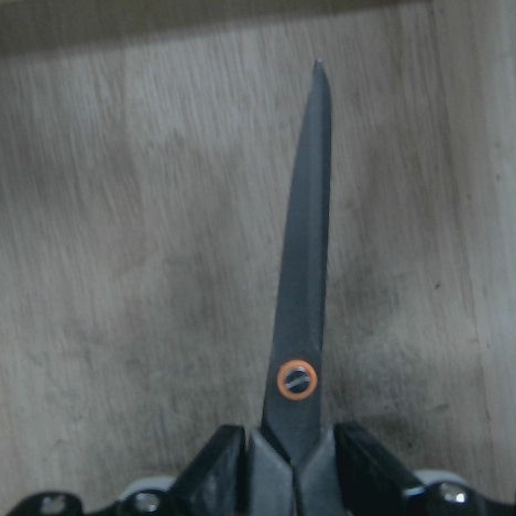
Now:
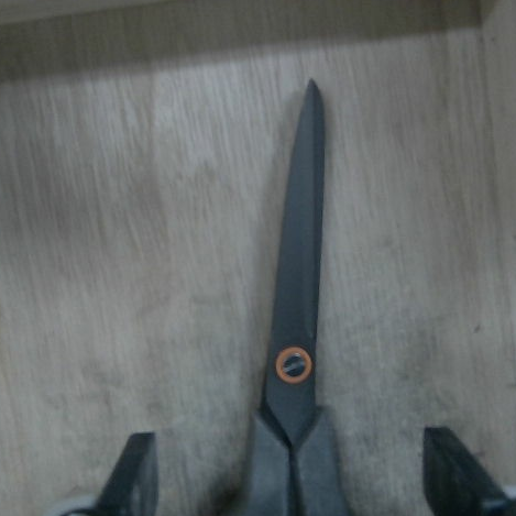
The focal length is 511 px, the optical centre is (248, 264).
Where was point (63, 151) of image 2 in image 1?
[42, 122]
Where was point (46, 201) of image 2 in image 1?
[27, 170]
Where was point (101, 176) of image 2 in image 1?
[78, 146]
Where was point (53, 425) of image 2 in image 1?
[37, 381]
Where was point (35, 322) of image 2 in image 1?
[19, 284]
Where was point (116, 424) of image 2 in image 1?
[96, 380]
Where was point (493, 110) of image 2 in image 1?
[445, 78]
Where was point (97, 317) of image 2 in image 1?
[76, 278]
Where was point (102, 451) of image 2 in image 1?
[84, 406]
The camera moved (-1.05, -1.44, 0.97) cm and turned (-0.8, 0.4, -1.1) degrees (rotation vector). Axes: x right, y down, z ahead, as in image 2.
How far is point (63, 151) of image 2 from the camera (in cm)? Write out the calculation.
Same point in image 1: (42, 122)
Lens distortion: small
Without the rotation = (42, 122) rotated by (0.8, -0.4, 1.1) degrees = (40, 110)
Shift in y = 110 - 151 = -41 px
Pixels from centre = 110 - 264 = -154 px
Depth = (focal length * move down - pixels from centre * move ahead) / shift = (511 * (-1.44) - (-154) * 0.97) / (-41) = (-735.84 - (-149.38)) / (-41) = -586.46 / (-41) = 14.3 cm
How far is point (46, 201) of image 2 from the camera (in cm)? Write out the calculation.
Same point in image 1: (27, 170)
Lens distortion: small
Without the rotation = (27, 170) rotated by (0.8, -0.4, 1.1) degrees = (24, 158)
Shift in y = 158 - 201 = -43 px
Pixels from centre = 158 - 264 = -106 px
Depth = (focal length * move down - pixels from centre * move ahead) / shift = (511 * (-1.44) - (-106) * 0.97) / (-43) = (-735.84 - (-102.82)) / (-43) = -633.02 / (-43) = 14.7 cm
